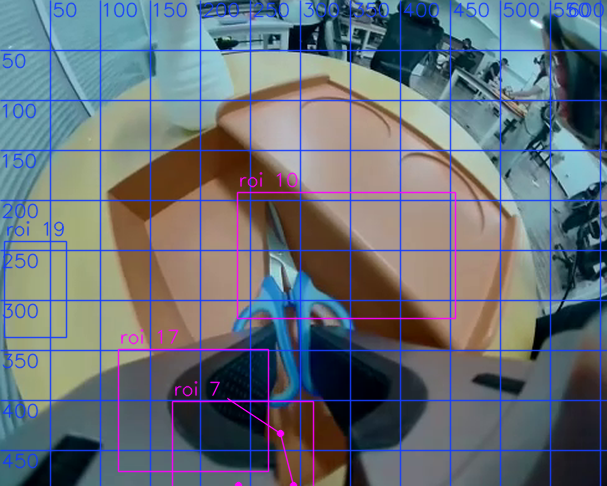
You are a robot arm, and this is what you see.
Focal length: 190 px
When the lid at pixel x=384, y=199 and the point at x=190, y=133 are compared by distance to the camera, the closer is the lid at pixel x=384, y=199.
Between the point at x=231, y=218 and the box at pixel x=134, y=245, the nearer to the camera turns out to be the box at pixel x=134, y=245.
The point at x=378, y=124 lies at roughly 149 mm from the camera.
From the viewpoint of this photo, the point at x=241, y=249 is 153 mm away.
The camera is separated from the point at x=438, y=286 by 95 mm.
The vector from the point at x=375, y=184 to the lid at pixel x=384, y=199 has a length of 13 mm.
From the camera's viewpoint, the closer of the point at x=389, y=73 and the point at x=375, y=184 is the point at x=375, y=184.
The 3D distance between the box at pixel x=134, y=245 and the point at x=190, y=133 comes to 192 mm.
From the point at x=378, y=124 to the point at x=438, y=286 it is 142 mm.
